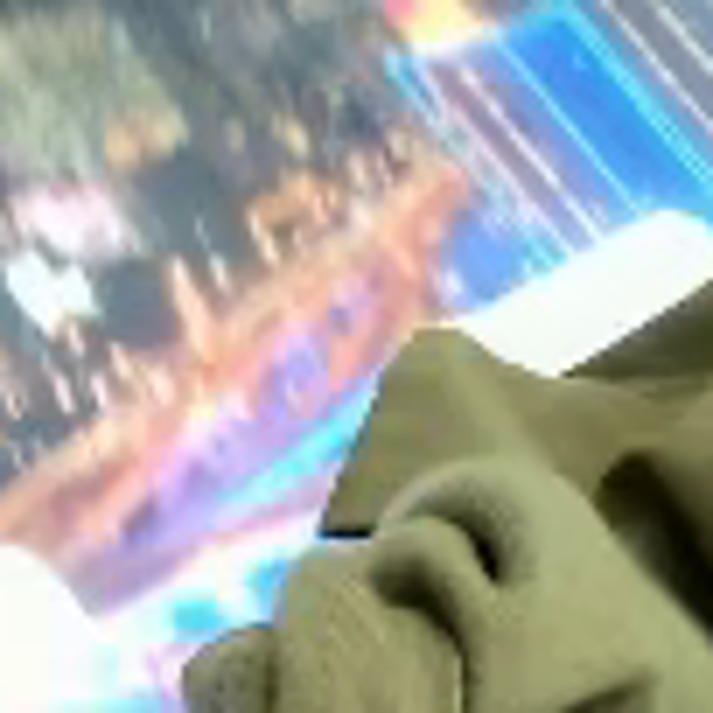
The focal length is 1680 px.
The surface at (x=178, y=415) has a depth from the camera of 74.2 centimetres.
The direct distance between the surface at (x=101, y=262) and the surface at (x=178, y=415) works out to 8.4 centimetres.
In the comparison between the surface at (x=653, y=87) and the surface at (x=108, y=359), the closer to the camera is the surface at (x=108, y=359).
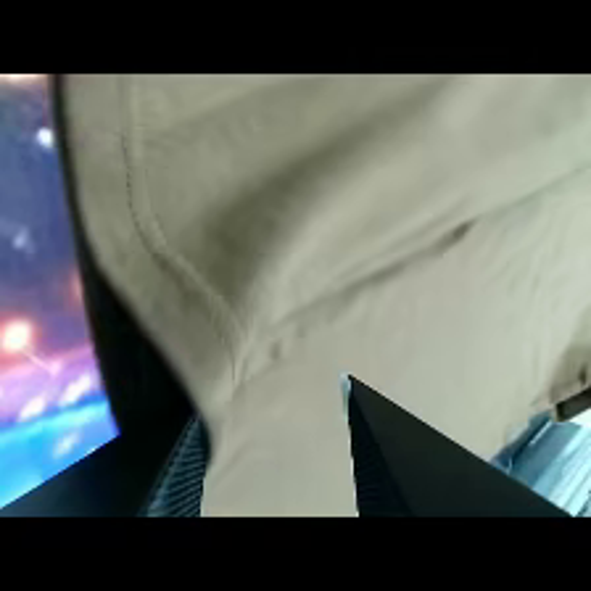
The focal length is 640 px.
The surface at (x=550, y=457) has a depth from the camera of 61.6 centimetres.
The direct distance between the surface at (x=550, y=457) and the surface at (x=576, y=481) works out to 11.3 centimetres.
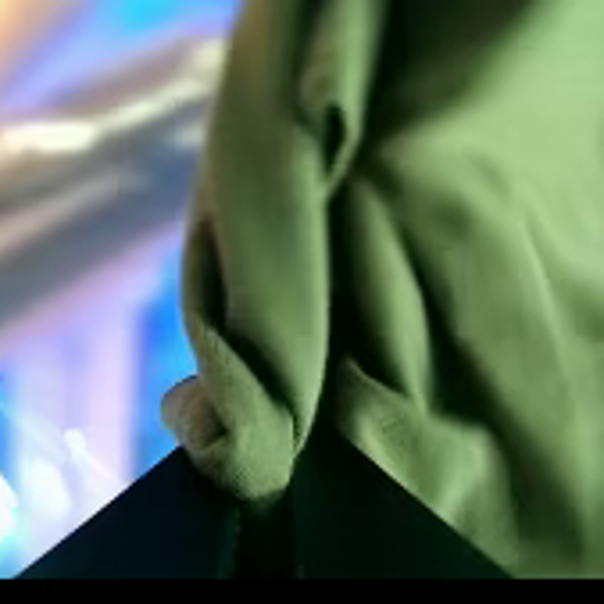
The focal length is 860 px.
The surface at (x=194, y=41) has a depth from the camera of 18.1 centimetres.
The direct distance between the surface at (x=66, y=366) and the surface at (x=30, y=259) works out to 2.9 centimetres.
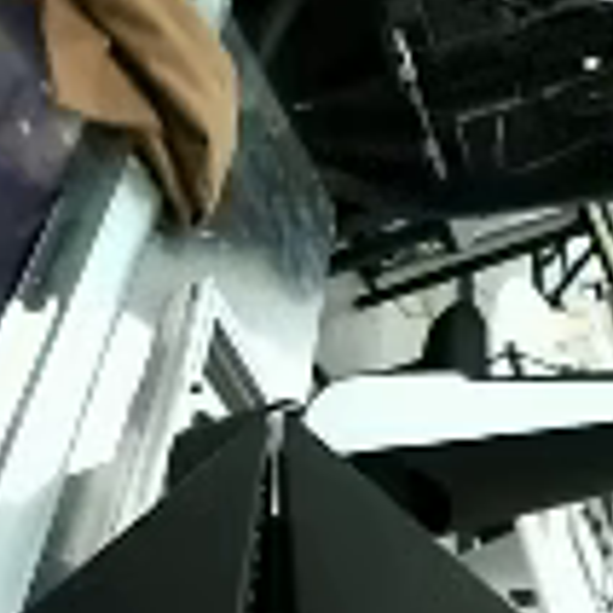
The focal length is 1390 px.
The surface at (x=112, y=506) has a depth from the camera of 76.8 centimetres.
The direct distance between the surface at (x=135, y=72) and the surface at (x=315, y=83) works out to 86.7 centimetres.
